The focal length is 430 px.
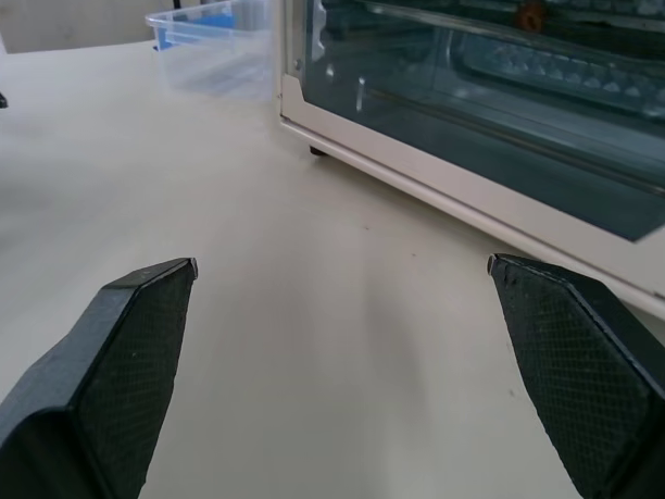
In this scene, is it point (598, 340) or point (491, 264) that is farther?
point (491, 264)

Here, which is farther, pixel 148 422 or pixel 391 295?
pixel 391 295

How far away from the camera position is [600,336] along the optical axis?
0.07 metres

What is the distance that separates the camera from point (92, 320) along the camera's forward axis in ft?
0.22

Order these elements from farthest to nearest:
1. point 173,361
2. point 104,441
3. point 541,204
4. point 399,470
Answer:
1. point 541,204
2. point 399,470
3. point 173,361
4. point 104,441

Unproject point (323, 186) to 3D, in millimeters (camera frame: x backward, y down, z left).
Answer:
(-319, -47, 7)

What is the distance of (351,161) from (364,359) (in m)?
0.14

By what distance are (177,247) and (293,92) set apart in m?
0.14

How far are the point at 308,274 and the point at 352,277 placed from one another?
24 millimetres

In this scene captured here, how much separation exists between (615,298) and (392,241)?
0.632ft

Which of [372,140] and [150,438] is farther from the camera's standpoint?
[372,140]

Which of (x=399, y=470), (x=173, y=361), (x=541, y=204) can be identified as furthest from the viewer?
(x=541, y=204)

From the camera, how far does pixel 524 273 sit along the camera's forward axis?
0.09 metres

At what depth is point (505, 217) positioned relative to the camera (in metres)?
0.22

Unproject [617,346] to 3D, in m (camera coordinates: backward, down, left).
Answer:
(-0.063, 0.014, -0.042)

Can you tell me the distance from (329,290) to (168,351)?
0.14m

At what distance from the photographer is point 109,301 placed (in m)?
0.07

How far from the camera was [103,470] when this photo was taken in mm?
61

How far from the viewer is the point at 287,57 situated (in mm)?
296

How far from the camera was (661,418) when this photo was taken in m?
0.06

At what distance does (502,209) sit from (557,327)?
156 mm

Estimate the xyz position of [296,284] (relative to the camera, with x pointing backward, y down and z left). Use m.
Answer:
(-0.225, 0.018, 0.019)

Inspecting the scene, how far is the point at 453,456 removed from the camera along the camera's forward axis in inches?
5.94
